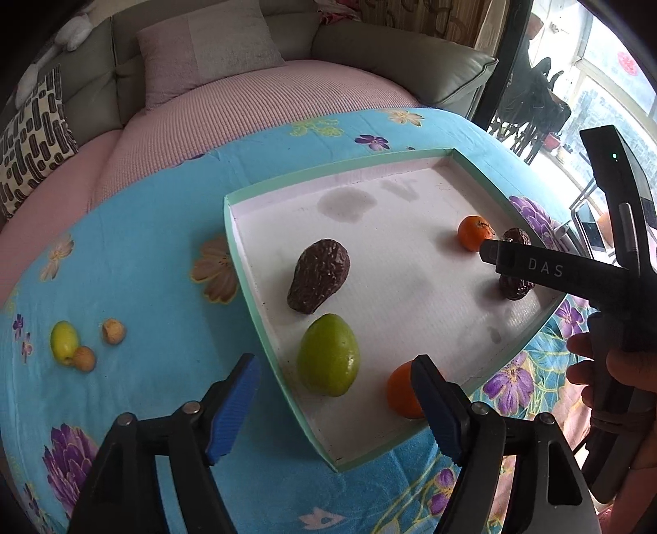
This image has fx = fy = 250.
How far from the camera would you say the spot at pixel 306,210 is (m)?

Maybe 0.23 m.

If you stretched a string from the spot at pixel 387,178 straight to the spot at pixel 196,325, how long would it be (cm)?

About 25 cm apart.

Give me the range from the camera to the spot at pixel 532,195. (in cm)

29 cm.

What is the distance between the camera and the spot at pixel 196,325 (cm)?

I'd estimate 18 cm.

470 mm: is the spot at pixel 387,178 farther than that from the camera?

No

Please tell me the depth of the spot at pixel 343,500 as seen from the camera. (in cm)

Looks like 13 cm.

